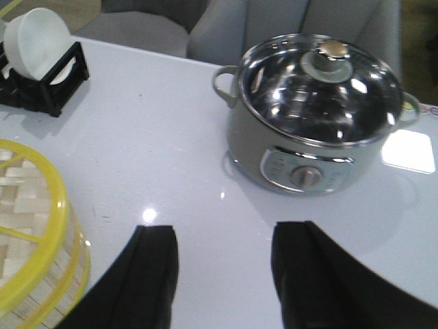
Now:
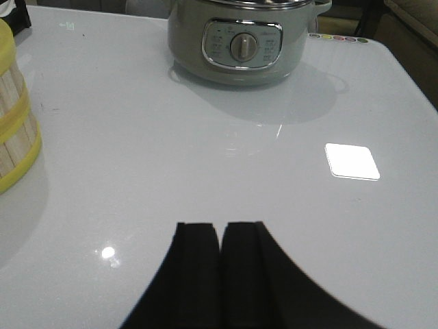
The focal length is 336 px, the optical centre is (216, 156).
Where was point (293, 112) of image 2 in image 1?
[351, 240]
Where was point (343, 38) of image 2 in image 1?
[427, 109]
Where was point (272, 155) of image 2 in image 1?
hidden
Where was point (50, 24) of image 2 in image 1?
[107, 73]
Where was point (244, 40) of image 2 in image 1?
[308, 172]
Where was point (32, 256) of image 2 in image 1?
out of view
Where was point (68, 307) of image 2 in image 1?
out of view
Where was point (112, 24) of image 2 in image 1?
[170, 75]
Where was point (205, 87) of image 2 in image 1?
[258, 188]
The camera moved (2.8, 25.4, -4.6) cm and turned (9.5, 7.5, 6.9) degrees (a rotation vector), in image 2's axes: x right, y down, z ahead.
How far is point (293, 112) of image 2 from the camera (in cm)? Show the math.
In image 1: (351, 240)
Lens distortion: small
With the camera's turn undone = (351, 240) rotated by (-9.5, -7.5, -6.9) degrees = (320, 282)
Shift in y = 282 - 112 = 170 px
Pixels from centre = 282 - 156 = 126 px
Depth = (focal length * move down - pixels from centre * move ahead) / shift = (336 * 25.4 - 126 * (-4.6)) / 170 = (8534.4 - (-579.6)) / 170 = 9114 / 170 = 53.6 cm
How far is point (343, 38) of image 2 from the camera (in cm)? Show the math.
In image 1: (427, 109)
Lens distortion: small
With the camera's turn undone = (427, 109) rotated by (-9.5, -7.5, -6.9) degrees = (364, 146)
Shift in y = 146 - 38 = 108 px
Pixels from centre = 146 - 156 = -10 px
Depth = (focal length * move down - pixels from centre * move ahead) / shift = (336 * 25.4 - (-10) * (-4.6)) / 108 = (8534.4 - 46) / 108 = 8488.4 / 108 = 78.6 cm
